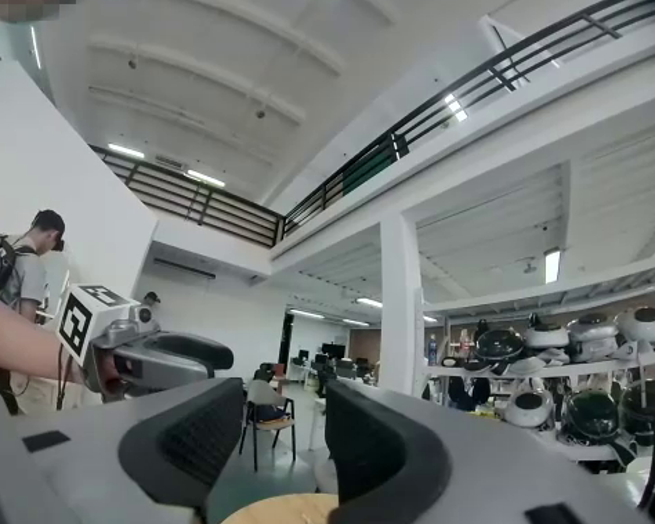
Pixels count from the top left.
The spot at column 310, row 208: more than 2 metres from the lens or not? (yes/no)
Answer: yes
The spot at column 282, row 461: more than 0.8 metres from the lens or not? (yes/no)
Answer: yes
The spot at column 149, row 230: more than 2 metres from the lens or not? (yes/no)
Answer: no
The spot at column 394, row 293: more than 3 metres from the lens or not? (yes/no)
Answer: no
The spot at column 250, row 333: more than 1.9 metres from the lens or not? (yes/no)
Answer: yes
